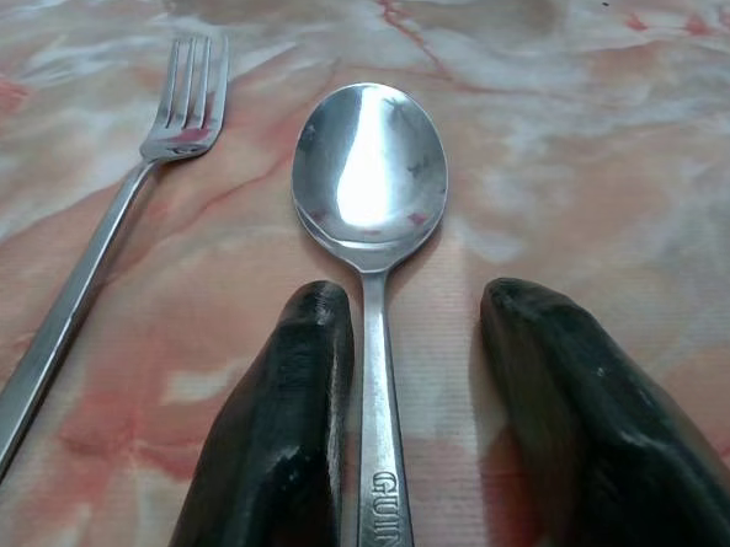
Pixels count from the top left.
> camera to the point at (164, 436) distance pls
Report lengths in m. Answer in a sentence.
From the lens, the point at (164, 436) is about 0.091 m away.
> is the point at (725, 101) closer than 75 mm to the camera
Nope.
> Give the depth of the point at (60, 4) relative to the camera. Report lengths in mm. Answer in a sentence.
Along the camera's viewing axis, the point at (60, 4) is 233 mm out.
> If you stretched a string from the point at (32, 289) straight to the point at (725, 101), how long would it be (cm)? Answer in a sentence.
The direct distance between the point at (32, 289) and the point at (725, 101) works out to 21.0 cm.
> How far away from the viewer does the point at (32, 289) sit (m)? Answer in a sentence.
From where the picture was taken, the point at (32, 289) is about 0.113 m away.
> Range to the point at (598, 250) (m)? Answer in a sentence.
The point at (598, 250) is at a depth of 0.118 m.
